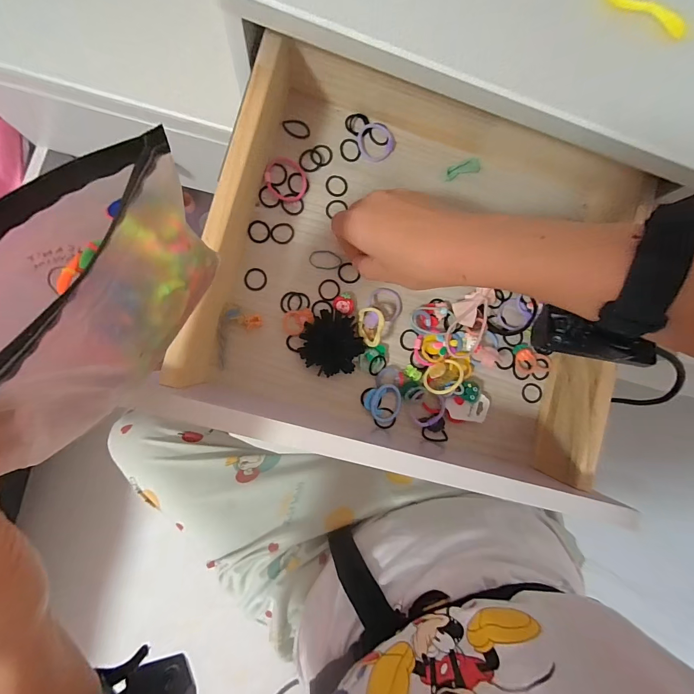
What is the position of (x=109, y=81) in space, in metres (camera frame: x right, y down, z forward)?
(-0.331, -0.371, 0.482)

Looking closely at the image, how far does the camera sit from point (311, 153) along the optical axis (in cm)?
32.5

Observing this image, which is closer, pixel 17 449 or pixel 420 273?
pixel 17 449

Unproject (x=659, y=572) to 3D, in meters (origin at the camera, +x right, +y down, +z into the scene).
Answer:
(0.542, 0.391, 0.599)

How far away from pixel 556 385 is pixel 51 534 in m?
1.062

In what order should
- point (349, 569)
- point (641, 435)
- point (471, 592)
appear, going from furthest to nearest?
point (641, 435)
point (349, 569)
point (471, 592)

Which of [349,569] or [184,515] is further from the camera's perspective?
[184,515]

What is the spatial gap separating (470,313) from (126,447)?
0.450 m

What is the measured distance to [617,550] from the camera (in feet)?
2.164

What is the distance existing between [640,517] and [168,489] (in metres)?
0.770

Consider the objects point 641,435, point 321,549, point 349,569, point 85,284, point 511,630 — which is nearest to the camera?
point 85,284

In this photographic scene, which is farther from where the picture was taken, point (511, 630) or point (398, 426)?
point (398, 426)

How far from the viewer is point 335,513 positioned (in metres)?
0.424

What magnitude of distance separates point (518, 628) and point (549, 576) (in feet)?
0.458

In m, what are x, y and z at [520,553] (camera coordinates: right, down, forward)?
(0.174, 0.206, 0.345)

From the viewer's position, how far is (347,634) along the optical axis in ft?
1.099

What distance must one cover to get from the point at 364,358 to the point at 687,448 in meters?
0.518

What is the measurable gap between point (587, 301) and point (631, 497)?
2.096 ft

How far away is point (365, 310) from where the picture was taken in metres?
0.314

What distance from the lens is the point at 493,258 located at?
0.216 metres

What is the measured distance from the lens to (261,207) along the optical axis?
319 millimetres

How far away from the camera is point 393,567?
0.352m

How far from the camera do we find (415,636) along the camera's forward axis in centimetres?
27.2
